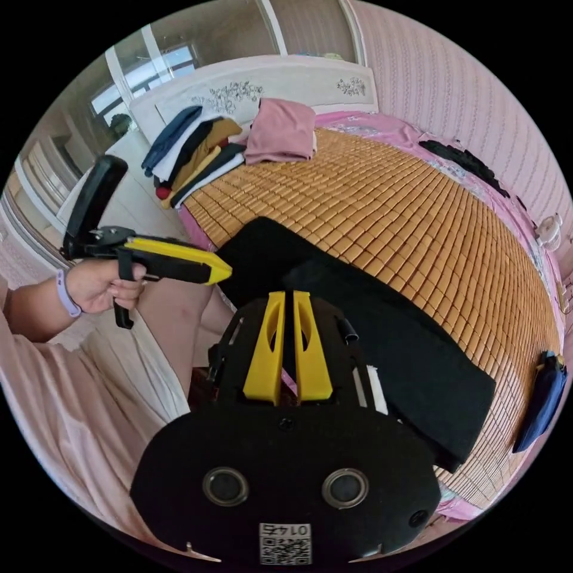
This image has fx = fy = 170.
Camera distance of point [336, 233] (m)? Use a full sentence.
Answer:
From the lens, point [336, 233] is about 0.30 metres away.
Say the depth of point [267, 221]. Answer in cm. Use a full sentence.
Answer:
Along the camera's viewing axis, point [267, 221] is 31 centimetres out.
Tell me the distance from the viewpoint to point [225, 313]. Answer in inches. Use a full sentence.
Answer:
The camera is separated from point [225, 313] by 19 inches.
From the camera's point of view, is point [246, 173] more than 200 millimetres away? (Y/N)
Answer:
Y
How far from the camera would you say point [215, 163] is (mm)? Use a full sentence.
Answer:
Point [215, 163] appears at a camera distance of 433 millimetres.
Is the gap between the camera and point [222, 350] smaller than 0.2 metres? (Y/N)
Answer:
Y
